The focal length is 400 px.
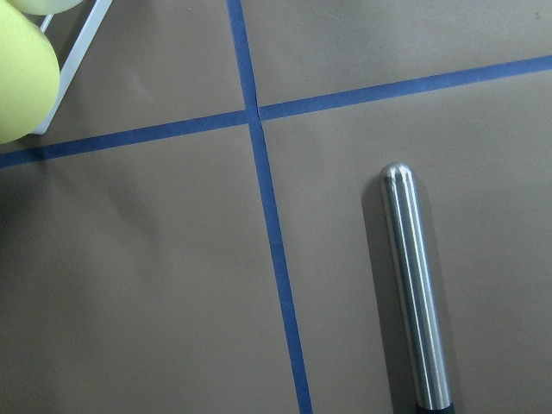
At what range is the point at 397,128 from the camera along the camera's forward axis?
0.28 metres

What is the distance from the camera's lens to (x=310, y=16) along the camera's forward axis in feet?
0.91

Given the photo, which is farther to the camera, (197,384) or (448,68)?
(197,384)

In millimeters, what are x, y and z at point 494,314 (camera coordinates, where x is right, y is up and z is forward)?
(161, -78, 296)

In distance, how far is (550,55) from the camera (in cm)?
27.8

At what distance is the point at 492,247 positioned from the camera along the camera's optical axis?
11.48 inches

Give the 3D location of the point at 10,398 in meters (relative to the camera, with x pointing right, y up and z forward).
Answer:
(-0.206, -0.147, 0.308)

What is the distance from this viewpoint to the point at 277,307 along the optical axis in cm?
29.9

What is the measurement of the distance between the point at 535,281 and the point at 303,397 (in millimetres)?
192

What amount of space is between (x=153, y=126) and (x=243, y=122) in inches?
2.56

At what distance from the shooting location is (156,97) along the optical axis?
28.5 cm

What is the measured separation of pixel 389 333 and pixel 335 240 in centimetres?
8.1

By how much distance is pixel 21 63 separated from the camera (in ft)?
0.58

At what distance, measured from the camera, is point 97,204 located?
29.4cm

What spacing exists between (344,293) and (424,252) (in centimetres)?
6.4

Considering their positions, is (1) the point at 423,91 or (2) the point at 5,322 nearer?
(1) the point at 423,91

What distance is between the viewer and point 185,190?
291 millimetres

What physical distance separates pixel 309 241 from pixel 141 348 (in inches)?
5.91

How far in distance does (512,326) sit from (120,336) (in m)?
0.29

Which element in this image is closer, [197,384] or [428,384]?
[428,384]

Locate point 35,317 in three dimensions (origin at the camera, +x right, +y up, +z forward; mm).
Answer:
(-182, -82, 302)
